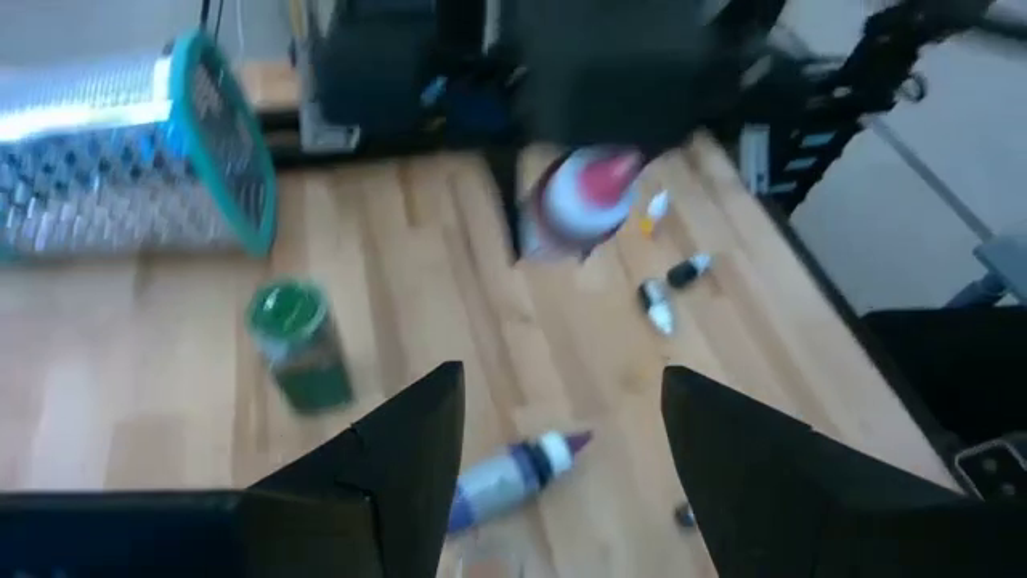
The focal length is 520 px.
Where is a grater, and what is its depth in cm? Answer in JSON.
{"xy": [137, 174], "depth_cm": 34.0}
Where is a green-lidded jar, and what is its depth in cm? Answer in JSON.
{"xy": [286, 313], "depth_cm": 28.9}
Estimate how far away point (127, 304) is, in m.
0.393
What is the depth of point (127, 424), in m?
0.345
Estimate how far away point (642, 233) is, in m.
0.503
